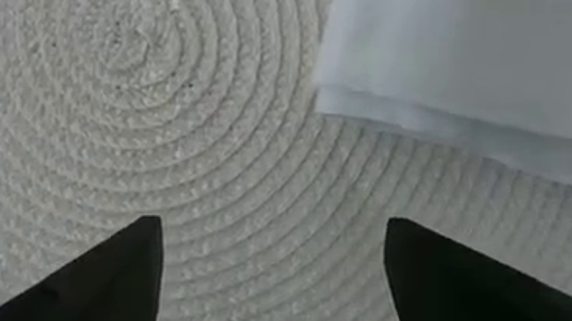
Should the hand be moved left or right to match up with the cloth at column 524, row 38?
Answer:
right
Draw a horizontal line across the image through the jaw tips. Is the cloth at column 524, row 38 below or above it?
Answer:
above
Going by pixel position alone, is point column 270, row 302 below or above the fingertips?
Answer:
below
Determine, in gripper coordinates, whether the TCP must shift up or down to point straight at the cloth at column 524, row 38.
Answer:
up
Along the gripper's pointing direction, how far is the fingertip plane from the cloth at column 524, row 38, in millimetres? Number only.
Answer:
55
